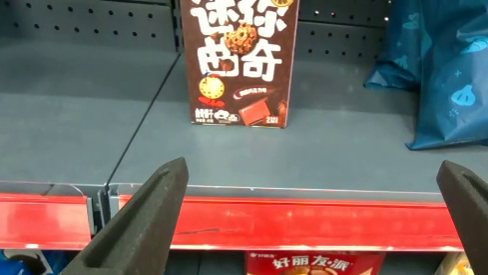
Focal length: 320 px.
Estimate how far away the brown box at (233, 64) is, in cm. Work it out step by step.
Actual size ≈ 8.9 cm
Edge pixels: (187, 64), (291, 64)
Apparent size = 291 - 187 = 104 px
Distance = focal length * actual size / apparent size = 320 * 8.9 / 104 = 27.4 cm
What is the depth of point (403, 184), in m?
0.269
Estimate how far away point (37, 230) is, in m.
0.231
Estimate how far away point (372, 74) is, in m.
0.433
